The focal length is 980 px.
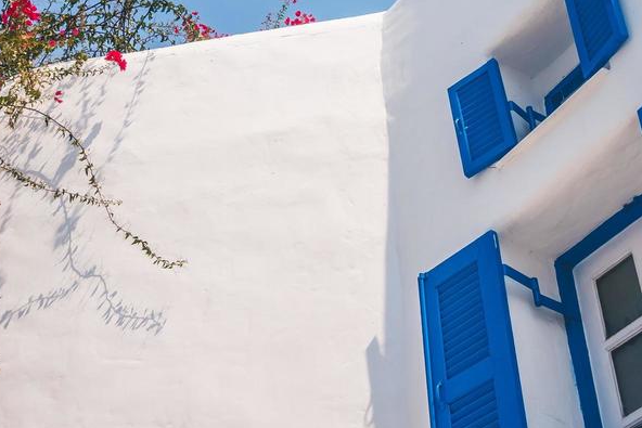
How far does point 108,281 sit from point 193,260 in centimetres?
52

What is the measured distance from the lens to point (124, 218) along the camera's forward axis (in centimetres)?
613

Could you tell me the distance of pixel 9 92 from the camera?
6714mm

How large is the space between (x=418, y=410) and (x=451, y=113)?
5.56 feet

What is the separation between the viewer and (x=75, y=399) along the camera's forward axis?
545 centimetres

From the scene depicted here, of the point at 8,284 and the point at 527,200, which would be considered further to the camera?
the point at 8,284

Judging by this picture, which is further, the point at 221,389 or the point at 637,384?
the point at 221,389

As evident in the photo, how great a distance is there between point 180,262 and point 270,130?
1067 millimetres

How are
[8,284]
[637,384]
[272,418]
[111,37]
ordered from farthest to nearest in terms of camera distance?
[111,37] → [8,284] → [272,418] → [637,384]

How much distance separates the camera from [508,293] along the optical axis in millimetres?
4622

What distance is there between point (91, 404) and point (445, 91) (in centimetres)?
266

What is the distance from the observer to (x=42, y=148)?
6.60 m

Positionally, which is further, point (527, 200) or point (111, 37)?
point (111, 37)

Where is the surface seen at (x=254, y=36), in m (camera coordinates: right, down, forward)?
(-0.47, -1.26, 6.85)

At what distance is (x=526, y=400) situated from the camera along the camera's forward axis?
4.26 m

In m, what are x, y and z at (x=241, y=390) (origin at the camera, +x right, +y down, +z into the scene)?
(-0.41, 0.90, 5.24)

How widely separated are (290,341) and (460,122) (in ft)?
4.98

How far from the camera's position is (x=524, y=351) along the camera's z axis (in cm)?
443

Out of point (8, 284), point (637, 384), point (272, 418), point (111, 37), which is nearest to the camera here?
point (637, 384)

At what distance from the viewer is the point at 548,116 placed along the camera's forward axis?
5036 mm

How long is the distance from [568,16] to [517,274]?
1443 millimetres

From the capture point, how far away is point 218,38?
7.32 metres

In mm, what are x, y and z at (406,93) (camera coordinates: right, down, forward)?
(548, -773, 6191)
